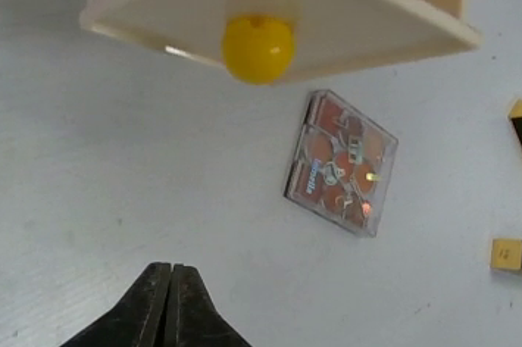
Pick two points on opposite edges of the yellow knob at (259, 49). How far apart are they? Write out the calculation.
True size: about 1.9 cm
Edges: (222, 49), (294, 49)
Size in pixels = 294 - 222 = 72 px
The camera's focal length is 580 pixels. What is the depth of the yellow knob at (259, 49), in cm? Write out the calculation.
Depth = focal length * true size / size in pixels = 580 * 1.9 / 72 = 15.3 cm
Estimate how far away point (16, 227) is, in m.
0.231
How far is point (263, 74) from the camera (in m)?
0.148
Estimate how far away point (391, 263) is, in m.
0.371
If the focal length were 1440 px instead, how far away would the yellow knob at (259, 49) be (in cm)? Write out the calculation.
Depth = focal length * true size / size in pixels = 1440 * 1.9 / 72 = 38.0 cm
